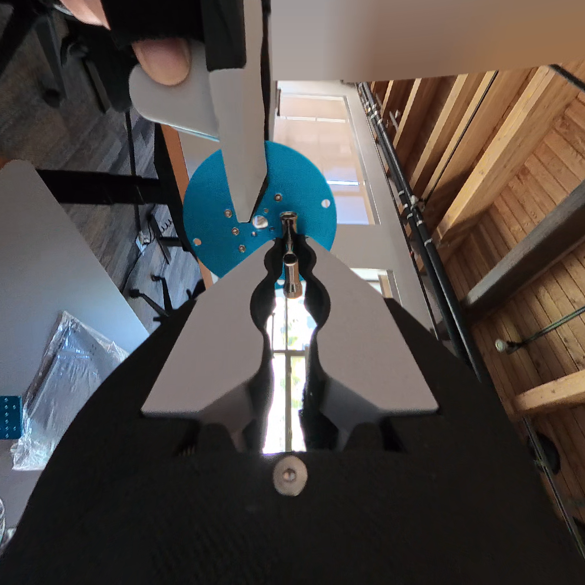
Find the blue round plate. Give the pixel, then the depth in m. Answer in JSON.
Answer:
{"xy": [287, 181], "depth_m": 0.143}

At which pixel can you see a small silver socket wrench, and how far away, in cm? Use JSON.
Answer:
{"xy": [290, 258], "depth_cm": 13.9}

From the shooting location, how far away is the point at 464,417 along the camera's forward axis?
0.213ft

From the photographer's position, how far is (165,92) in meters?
0.121

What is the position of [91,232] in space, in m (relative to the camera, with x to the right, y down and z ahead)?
(-1.062, -0.331, 1.566)

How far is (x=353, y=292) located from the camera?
9.8cm

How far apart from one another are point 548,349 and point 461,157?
238.4 centimetres

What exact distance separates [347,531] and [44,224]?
421mm

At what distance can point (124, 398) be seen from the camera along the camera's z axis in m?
0.069

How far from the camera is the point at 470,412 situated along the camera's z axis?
66mm

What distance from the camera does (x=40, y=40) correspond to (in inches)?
38.08

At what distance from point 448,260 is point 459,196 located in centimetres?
107.6

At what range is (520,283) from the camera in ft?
9.413

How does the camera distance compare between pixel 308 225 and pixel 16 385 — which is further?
pixel 16 385

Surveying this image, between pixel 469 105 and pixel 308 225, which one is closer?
pixel 308 225

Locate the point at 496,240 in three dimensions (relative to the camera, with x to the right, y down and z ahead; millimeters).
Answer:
(2314, -614, 3311)

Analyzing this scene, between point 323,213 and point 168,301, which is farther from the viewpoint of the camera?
point 168,301

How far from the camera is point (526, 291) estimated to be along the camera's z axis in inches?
115.95

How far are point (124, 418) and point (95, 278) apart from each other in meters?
0.457
